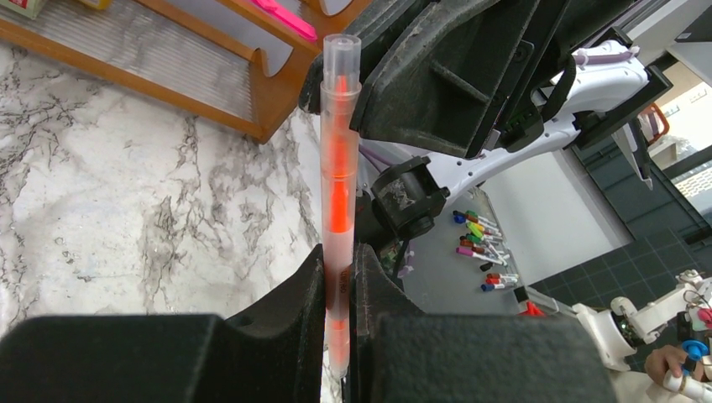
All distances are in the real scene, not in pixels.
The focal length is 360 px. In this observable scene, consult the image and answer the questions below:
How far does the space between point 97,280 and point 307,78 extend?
0.933ft

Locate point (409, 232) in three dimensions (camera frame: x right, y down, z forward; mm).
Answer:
(60, 31, 438)

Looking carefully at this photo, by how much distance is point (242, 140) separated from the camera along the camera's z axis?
18.94 inches

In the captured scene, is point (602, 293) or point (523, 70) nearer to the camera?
point (523, 70)

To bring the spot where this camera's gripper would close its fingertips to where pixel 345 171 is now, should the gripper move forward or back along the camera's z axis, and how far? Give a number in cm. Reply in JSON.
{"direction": "back", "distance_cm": 4.9}

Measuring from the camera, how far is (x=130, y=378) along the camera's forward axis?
3.0 cm

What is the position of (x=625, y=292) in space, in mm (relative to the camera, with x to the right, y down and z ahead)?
(1319, 430, 1788)

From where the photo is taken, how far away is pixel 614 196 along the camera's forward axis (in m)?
2.076

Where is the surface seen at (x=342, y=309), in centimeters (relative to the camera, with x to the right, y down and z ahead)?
(-0.6, 3.7, 13.2)

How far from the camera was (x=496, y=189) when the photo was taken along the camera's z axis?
2.726 metres

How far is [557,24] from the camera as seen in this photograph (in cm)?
14.5

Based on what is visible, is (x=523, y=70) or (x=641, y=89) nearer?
(x=523, y=70)

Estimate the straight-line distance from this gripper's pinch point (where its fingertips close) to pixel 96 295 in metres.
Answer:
0.237

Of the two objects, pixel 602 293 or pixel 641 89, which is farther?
pixel 602 293

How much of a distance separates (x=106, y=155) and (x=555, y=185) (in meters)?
2.576

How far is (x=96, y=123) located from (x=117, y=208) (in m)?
0.098

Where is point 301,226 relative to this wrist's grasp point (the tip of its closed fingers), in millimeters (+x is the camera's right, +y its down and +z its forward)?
(-68, 8, 320)

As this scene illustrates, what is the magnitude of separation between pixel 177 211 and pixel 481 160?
1.108ft

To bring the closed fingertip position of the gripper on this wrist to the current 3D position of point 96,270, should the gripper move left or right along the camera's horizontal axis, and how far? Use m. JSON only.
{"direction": "left", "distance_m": 0.200}

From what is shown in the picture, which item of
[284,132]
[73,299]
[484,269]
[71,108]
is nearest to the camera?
[73,299]

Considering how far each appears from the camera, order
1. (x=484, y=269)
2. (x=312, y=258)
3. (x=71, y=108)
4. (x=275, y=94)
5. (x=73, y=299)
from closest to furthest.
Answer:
(x=312, y=258), (x=73, y=299), (x=71, y=108), (x=275, y=94), (x=484, y=269)

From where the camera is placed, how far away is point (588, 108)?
1.249 feet

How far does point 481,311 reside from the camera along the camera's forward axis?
2.172 ft

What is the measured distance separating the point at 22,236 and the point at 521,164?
9.129 ft

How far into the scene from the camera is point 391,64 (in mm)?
86

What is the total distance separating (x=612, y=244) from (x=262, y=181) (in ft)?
7.271

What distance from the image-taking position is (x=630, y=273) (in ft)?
5.945
